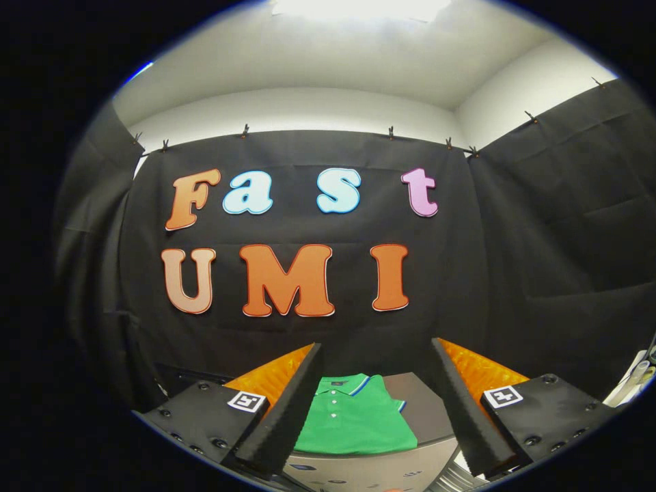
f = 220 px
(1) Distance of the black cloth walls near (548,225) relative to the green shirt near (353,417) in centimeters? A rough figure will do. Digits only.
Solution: 115
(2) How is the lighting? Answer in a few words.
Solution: Bright overhead light
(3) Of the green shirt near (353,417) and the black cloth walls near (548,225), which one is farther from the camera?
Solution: black cloth walls
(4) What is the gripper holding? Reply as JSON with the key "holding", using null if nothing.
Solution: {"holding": null}
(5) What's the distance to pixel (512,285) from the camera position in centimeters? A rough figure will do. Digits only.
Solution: 84
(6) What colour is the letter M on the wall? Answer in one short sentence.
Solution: The letter M is orange.
